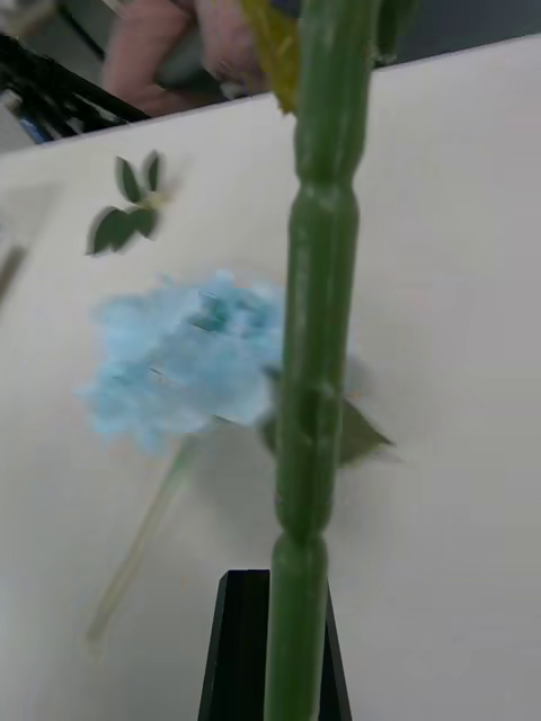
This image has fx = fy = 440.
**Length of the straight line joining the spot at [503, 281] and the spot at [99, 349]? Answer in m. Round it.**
Around 0.37 m

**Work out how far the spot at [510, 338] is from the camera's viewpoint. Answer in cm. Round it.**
Around 24 cm

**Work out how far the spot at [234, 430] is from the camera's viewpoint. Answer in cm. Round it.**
Around 32 cm

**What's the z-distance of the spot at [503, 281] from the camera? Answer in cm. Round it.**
Around 26 cm

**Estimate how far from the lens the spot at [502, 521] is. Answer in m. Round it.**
Around 0.22 m

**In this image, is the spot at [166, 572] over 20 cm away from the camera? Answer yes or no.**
Yes

